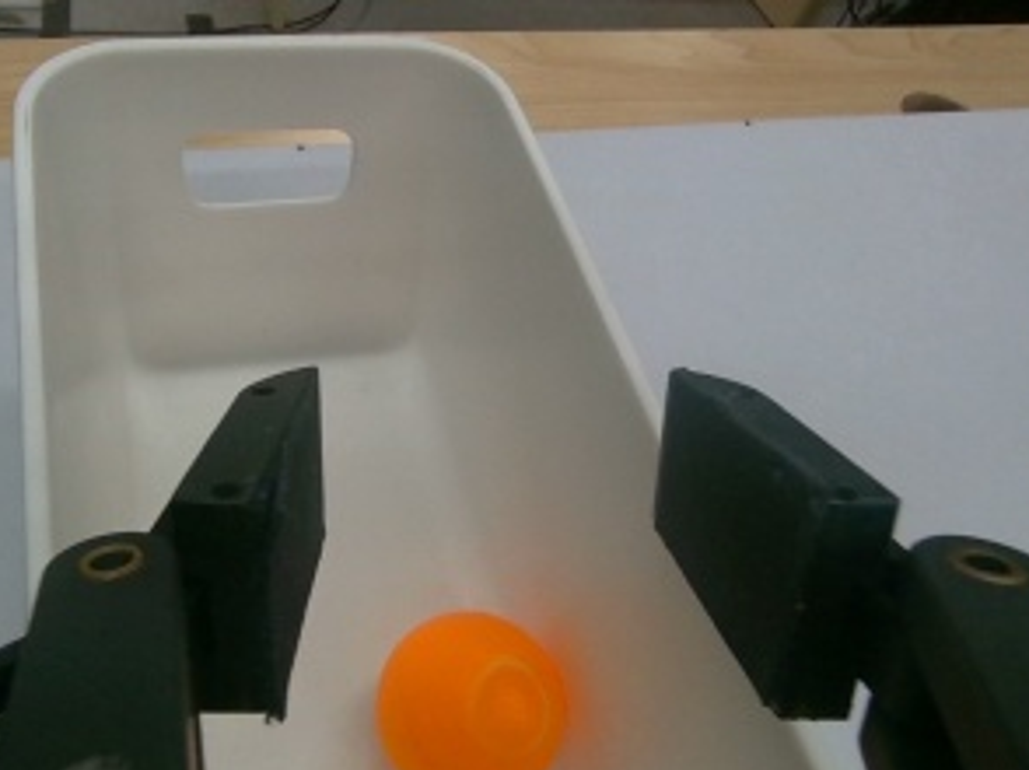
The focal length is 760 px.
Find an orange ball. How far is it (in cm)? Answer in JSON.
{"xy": [474, 712], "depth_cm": 17.1}
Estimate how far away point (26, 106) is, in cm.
14.1
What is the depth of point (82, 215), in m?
0.17
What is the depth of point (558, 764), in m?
0.18
